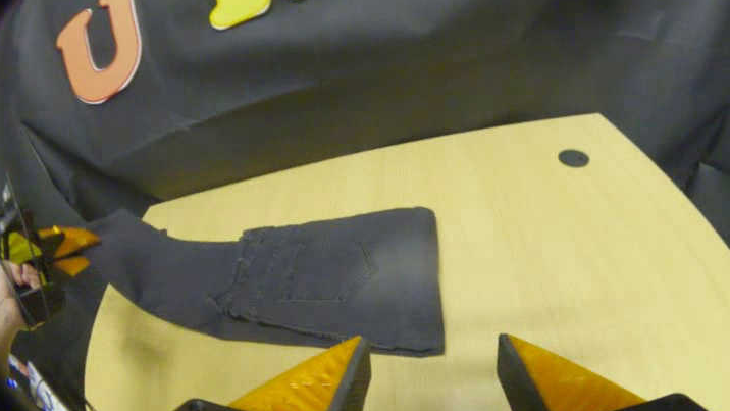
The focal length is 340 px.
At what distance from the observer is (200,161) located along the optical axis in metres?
0.69

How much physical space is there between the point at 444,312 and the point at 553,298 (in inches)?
5.01

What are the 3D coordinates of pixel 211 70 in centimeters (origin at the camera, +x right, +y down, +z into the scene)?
(-30.2, -28.0, 52.3)

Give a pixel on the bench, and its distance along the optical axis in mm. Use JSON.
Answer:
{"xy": [591, 262], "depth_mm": 320}

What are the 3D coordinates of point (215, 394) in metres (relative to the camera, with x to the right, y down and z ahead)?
(-0.219, 0.281, 0.342)

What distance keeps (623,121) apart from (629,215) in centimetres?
36.2

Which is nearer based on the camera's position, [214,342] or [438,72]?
[214,342]

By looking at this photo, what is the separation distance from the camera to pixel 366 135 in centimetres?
63.7

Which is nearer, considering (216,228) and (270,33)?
(270,33)

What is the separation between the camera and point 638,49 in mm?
403

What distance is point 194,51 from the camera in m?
0.49

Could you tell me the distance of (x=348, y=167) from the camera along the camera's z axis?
2.116ft

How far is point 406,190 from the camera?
54.2cm

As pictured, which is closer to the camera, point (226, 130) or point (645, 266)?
point (645, 266)

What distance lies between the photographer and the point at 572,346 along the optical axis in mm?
257

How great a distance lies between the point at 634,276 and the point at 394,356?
301 millimetres

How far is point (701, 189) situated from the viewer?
0.57m

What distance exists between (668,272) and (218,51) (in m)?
0.79
